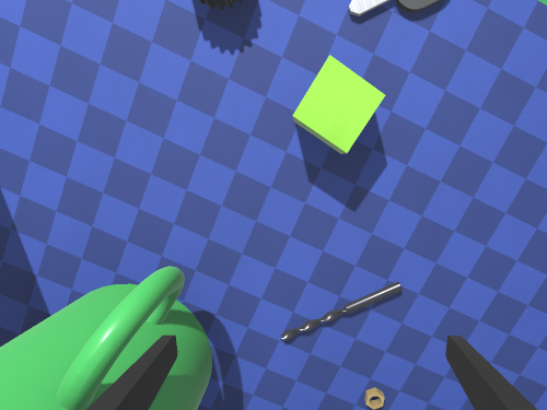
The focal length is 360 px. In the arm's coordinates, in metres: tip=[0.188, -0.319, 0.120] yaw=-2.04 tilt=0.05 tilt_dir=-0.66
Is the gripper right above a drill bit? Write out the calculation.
Drill bit: pixel (347, 308)
Going straight down, the gripper lands at: (309, 272)
Offset right in the image ≈ 0.019 m
Offset up in the image ≈ -0.018 m
Image right, in the arm's axes = (cos(yaw), sin(yaw)) = (cos(-2.04), sin(-2.04)) = (-0.452, -0.892)
Image up, in the arm's axes = (-sin(yaw), cos(yaw)) = (0.892, -0.452)
Move = offset right · image right + offset up · image up = 0.019 · (-0.452, -0.892) + (-0.018) · (0.892, -0.452) = (-0.025, -0.009) m
Goal = tip + move = (0.188, -0.319) + (-0.025, -0.009) = (0.163, -0.328) m
Distance to move = √((-0.025)² + (-0.009)²) = 0.027 m
Lined up (within 0.02 m)? 0.027 ≥ 0.02, so no
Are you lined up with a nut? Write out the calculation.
Nut: pixel (374, 402)
Going straight down, the gripper lands at: (309, 272)
Offset right in the image ≈ 0.036 m
Offset up in the image ≈ -0.076 m
Image right, in the arm's axes = (cos(yaw), sin(yaw)) = (cos(-2.04), sin(-2.04)) = (-0.452, -0.892)
Image up, in the arm's axes = (-sin(yaw), cos(yaw)) = (0.892, -0.452)
Move = offset right · image right + offset up · image up = 0.036 · (-0.452, -0.892) + (-0.076) · (0.892, -0.452) = (-0.084, 0.002) m
Goal = tip + move = (0.188, -0.319) + (-0.084, 0.002) = (0.104, -0.317) m
Distance to move = √((-0.084)² + 0.002²) = 0.084 m
Lined up (within 0.02 m)? 0.084 ≥ 0.02, so no
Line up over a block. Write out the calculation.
Block: pixel (337, 105)
Going straight down, the gripper lands at: (309, 272)
Offset right in the image ≈ 0.010 m
Offset up in the image ≈ 0.079 m
Image right, in the arm's axes = (cos(yaw), sin(yaw)) = (cos(-2.04), sin(-2.04)) = (-0.452, -0.892)
Image up, in the arm's axes = (-sin(yaw), cos(yaw)) = (0.892, -0.452)
Move = offset right · image right + offset up · image up = 0.010 · (-0.452, -0.892) + 0.079 · (0.892, -0.452) = (0.066, -0.045) m
Goal = tip + move = (0.188, -0.319) + (0.066, -0.045) = (0.254, -0.364) m
Distance to move = √(0.066² + (-0.045)²) = 0.080 m
Lined up before the move (within 0.02 m)? 0.080 ≥ 0.02, so no
